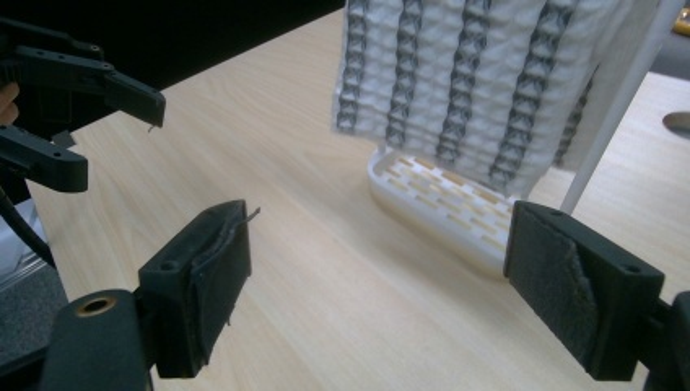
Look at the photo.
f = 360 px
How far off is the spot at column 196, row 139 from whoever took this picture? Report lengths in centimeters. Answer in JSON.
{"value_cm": 41.7}
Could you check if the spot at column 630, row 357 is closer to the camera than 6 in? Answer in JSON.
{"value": true}
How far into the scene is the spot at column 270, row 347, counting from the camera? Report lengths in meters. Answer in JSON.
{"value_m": 0.238}
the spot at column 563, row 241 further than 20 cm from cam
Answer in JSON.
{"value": false}
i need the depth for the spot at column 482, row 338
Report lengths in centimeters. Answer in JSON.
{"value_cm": 22.7}
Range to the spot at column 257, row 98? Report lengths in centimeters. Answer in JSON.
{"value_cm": 46.5}
